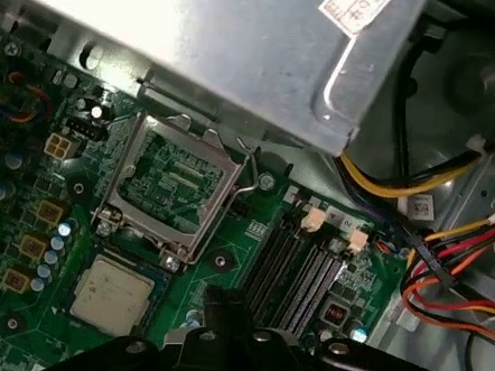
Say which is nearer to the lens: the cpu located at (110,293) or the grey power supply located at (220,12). The grey power supply
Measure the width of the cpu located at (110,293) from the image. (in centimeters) 3.4cm
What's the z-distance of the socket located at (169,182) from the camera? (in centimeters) 20.8cm
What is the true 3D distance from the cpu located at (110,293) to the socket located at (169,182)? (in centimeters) 5.9cm
